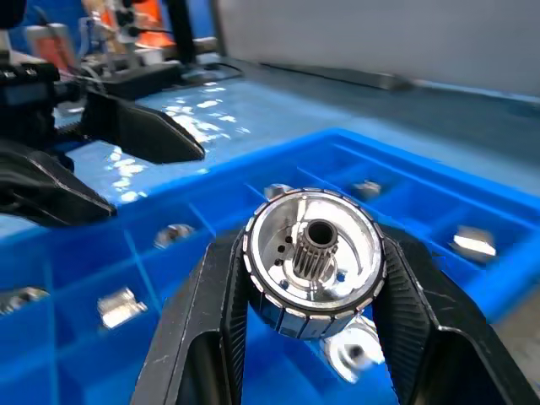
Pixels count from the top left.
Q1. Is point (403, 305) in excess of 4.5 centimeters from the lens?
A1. yep

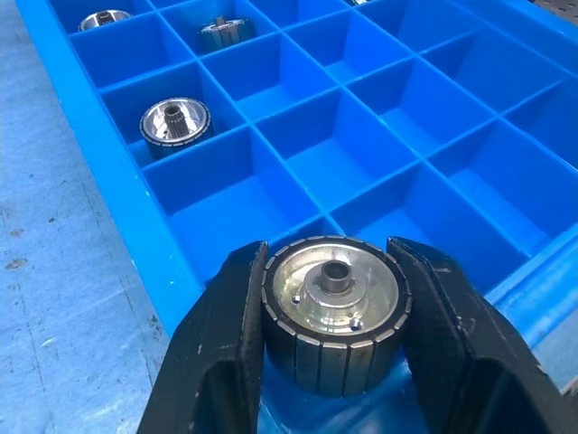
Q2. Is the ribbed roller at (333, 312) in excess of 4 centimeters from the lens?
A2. yep

